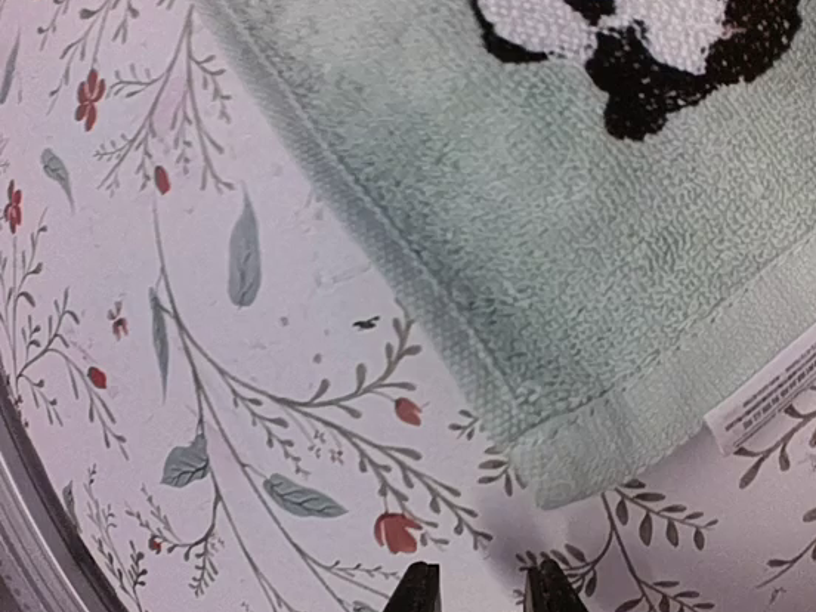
Which side of the image centre is crowded by the panda, left or right? Answer in JSON.
Answer:
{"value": "right"}
Splitting the image down the middle and listing items per half, on which half's list, right or left, does the panda appear? Answer in JSON.
Answer:
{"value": "right"}
